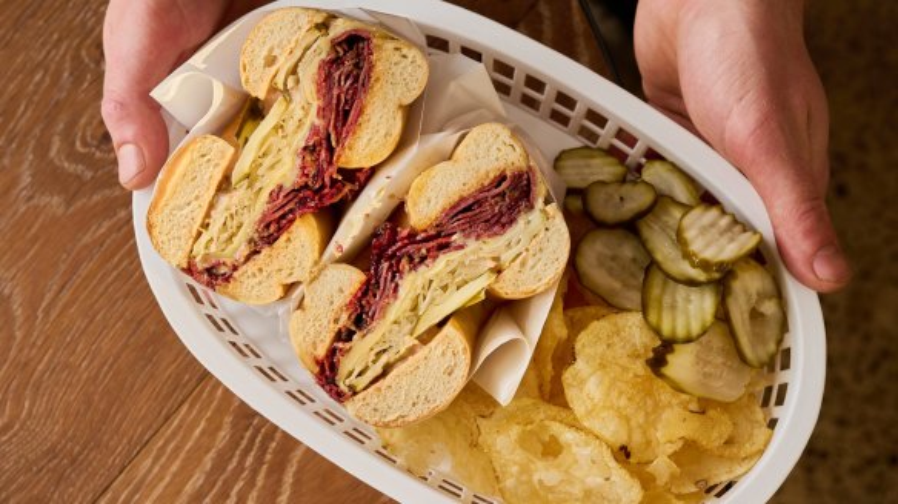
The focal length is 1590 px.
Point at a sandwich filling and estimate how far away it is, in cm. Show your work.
Position in the image: (288, 174)
Edges: (205, 285), (371, 36)
Span in the image = √((371 − 205)² + (285 − 36)²) = 299 px
Real span ≈ 11.3 cm
Depth = focal length × real span / span in the image = 1590 × 11.3 / 299 = 60.1 cm
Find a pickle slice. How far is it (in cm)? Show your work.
Position in the image: (754, 312)
Edges: (745, 258), (763, 364)
Span in the image = √((763 − 745)² + (364 − 258)²) = 108 px
Real span ≈ 4.0 cm
Depth = focal length × real span / span in the image = 1590 × 4.0 / 108 = 58.9 cm
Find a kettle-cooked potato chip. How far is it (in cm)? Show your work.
Position in the image: (632, 394)
Edges: (577, 337), (703, 444)
Span in the image = √((703 − 577)² + (444 − 337)²) = 165 px
Real span ≈ 6.2 cm
Depth = focal length × real span / span in the image = 1590 × 6.2 / 165 = 59.7 cm
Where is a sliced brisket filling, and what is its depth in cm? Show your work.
Position in the image: (315, 152)
Edges: (214, 288), (371, 42)
Span in the image = √((371 − 214)² + (288 − 42)²) = 292 px
Real span ≈ 10.9 cm
Depth = focal length × real span / span in the image = 1590 × 10.9 / 292 = 59.4 cm
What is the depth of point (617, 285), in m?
0.604
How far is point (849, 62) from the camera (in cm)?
74.0
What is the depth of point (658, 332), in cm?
58.8
